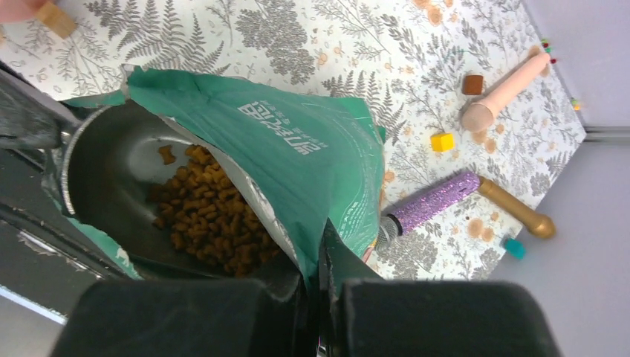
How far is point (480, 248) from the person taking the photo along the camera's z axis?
0.638 m

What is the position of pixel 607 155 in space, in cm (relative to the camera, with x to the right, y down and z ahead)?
(62.9, -5.7, 69.1)

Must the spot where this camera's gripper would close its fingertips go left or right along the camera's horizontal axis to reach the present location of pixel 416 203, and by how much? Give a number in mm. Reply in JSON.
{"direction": "right", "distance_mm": 162}

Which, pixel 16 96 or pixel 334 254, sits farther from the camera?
pixel 16 96

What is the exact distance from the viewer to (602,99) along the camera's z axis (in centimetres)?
66.6

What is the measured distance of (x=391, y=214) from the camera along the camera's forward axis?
51.5cm

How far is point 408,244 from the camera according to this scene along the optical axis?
1.856ft

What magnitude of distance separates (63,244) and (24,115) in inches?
12.49

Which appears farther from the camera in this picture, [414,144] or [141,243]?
[414,144]

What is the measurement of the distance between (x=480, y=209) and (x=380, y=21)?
0.395m

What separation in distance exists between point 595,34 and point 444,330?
2.588ft

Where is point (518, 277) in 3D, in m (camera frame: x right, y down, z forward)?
(0.425, 0.200, 0.674)

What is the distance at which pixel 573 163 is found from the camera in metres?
0.730

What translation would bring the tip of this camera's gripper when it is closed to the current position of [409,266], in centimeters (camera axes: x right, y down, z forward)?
(16.5, 13.2, 42.4)

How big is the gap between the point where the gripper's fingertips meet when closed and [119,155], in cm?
9.9

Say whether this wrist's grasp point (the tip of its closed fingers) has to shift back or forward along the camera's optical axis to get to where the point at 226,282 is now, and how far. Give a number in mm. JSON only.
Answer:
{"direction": "back", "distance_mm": 117}

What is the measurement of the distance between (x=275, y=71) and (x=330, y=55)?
0.288ft

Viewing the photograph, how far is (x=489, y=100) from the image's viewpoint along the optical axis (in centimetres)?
54.8

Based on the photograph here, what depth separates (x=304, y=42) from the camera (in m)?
0.443

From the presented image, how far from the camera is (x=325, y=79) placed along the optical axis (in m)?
0.463

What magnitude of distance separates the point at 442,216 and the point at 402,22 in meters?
0.337

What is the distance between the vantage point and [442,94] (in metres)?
0.549

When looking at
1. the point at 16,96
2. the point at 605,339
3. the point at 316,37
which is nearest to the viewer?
the point at 16,96

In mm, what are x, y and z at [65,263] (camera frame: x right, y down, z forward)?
(-292, 94, 366)

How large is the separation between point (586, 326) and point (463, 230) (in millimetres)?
240

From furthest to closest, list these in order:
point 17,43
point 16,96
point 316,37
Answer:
point 316,37, point 17,43, point 16,96

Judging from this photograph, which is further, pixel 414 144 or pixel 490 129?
pixel 490 129
